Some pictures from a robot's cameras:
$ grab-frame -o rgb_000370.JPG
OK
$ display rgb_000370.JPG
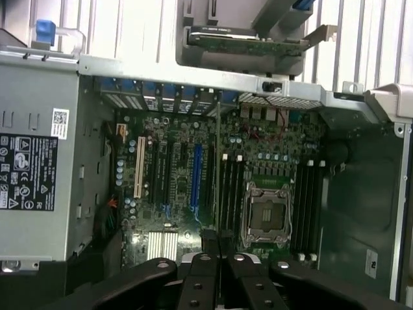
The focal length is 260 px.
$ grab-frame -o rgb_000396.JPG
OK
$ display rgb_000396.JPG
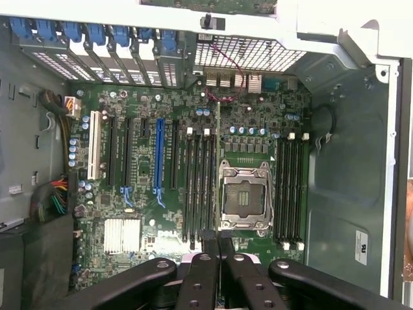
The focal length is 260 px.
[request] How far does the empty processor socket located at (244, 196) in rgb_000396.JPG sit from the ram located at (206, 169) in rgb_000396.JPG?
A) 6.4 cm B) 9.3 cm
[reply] A)
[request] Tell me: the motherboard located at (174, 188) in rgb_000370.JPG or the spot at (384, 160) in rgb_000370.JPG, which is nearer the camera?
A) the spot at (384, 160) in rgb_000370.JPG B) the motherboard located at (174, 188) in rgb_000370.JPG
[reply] A)
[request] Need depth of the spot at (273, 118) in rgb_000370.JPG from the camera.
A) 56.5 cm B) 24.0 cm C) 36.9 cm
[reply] C)
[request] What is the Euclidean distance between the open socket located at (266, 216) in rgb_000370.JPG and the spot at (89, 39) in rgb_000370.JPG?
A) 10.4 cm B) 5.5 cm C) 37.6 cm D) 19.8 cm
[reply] C)
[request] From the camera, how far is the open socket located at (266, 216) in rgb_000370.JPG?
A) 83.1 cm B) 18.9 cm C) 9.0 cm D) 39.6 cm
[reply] D)
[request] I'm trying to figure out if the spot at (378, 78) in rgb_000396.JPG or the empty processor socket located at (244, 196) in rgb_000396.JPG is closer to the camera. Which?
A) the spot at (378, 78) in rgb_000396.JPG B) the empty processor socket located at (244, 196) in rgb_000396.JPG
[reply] A)
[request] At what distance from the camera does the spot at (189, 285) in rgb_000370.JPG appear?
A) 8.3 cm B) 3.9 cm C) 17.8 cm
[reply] A)
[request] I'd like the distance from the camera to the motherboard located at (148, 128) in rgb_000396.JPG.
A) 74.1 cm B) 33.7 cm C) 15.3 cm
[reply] B)
